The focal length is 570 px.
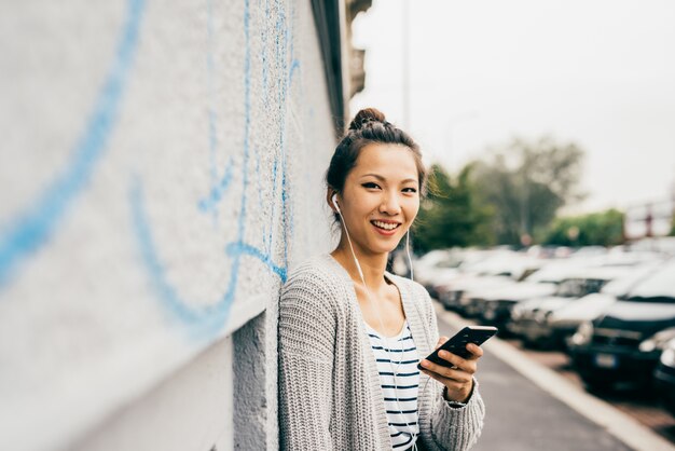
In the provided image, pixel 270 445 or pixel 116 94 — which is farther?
pixel 270 445

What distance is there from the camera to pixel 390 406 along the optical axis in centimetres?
183

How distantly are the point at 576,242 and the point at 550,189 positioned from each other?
7.98 metres

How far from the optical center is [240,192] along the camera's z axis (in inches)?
40.6

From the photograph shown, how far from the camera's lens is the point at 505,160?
53469mm

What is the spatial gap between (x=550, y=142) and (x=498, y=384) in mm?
48034

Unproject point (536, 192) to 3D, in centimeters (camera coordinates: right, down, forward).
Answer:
(1850, -306, 5284)

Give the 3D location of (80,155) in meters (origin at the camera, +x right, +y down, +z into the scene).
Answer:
(-0.21, -0.06, 0.46)

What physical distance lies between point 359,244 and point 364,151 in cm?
33

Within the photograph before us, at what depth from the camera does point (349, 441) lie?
5.38 ft

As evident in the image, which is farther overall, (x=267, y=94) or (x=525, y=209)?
(x=525, y=209)

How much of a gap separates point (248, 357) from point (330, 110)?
17.4ft

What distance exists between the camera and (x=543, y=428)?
5.92m

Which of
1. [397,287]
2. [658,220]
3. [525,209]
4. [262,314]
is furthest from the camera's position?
[525,209]

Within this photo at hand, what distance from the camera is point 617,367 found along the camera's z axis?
656 centimetres

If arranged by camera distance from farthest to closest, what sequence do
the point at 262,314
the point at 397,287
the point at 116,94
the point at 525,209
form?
the point at 525,209, the point at 397,287, the point at 262,314, the point at 116,94

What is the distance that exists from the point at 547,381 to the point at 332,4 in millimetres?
6178

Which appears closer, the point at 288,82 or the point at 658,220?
the point at 288,82

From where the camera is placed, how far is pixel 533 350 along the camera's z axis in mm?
10414

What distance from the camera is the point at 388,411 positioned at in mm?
1833

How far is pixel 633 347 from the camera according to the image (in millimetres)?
6406

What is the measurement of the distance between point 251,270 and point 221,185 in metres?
0.29

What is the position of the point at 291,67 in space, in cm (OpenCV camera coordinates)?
(-17, -58, 208)
